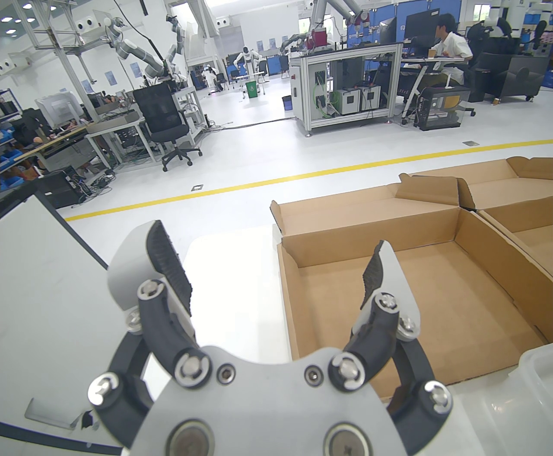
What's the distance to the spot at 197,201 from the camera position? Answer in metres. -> Estimated at 2.06 m.
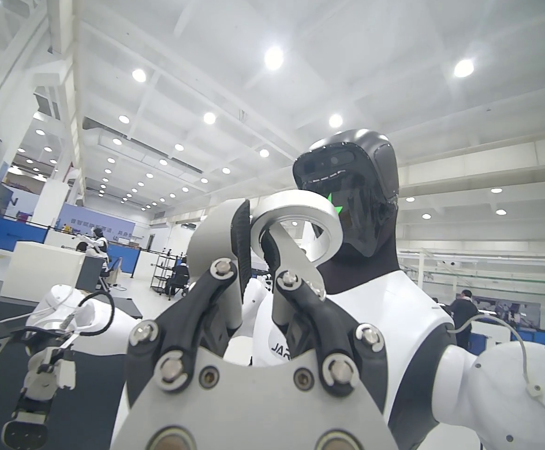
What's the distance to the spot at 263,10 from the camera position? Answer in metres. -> Estimated at 3.65 m.
